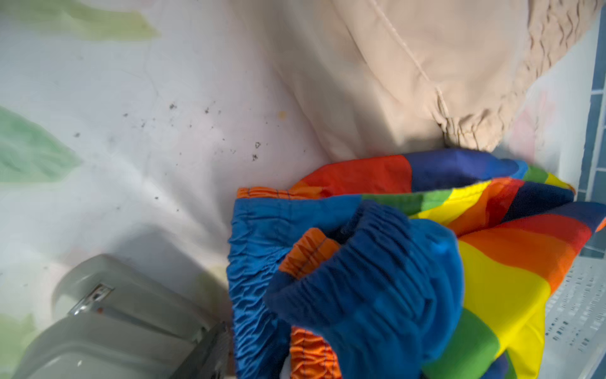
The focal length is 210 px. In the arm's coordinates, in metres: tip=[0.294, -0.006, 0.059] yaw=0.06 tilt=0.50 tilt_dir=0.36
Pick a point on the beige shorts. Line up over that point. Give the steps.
Beige shorts: pixel (409, 82)
Going straight down, the gripper lands at: (257, 266)
Error right in the image ≈ 0.082 m
Error up in the image ≈ 0.101 m
Image right, in the arm's axes = (cos(yaw), sin(yaw)) = (cos(0.06), sin(0.06)) = (0.998, 0.060)
Image up, in the arm's axes = (-sin(yaw), cos(yaw)) = (-0.060, 0.998)
Move = error right × image right + error up × image up = 0.082 × (0.998, 0.060) + 0.101 × (-0.060, 0.998) = (0.076, 0.106) m
New position = tip + move = (0.294, -0.006) + (0.076, 0.106) = (0.370, 0.100) m
Length of the move = √(0.076² + 0.106²) = 0.130 m
Lined up before the move (within 0.02 m)? 0.130 ≥ 0.02, so no
